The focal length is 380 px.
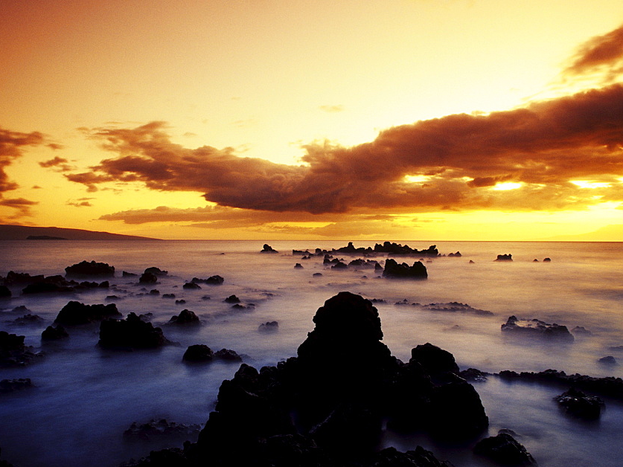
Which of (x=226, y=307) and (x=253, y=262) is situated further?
(x=253, y=262)

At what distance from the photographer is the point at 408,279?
40120 millimetres

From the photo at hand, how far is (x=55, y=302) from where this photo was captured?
931 inches

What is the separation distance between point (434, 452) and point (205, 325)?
13.2 m

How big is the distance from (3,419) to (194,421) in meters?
3.90

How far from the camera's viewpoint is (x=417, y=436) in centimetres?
701

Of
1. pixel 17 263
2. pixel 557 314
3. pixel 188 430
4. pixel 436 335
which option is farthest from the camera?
pixel 17 263

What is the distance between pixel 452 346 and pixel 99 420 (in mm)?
11066

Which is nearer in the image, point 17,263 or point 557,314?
point 557,314

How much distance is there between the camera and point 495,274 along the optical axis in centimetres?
4641

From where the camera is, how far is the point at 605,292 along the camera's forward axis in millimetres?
30151

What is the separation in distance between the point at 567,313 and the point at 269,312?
1700cm

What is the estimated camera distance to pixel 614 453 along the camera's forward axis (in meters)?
6.54

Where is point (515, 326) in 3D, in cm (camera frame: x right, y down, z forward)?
(885, 408, 1621)

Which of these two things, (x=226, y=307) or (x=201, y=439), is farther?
(x=226, y=307)

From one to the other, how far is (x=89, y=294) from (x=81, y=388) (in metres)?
19.7

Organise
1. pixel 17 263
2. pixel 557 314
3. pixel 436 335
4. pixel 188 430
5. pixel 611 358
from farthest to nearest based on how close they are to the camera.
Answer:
1. pixel 17 263
2. pixel 557 314
3. pixel 436 335
4. pixel 611 358
5. pixel 188 430

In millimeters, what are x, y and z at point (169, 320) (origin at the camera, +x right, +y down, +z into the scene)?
(-6747, 4171, 18753)

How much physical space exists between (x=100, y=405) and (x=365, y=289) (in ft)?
81.5

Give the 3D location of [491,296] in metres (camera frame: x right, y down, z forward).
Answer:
(13.59, 4.79, 28.28)

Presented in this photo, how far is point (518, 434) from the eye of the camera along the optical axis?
7.21 metres

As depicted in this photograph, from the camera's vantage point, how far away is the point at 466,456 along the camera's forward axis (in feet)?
21.0

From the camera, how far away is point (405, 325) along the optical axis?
700 inches
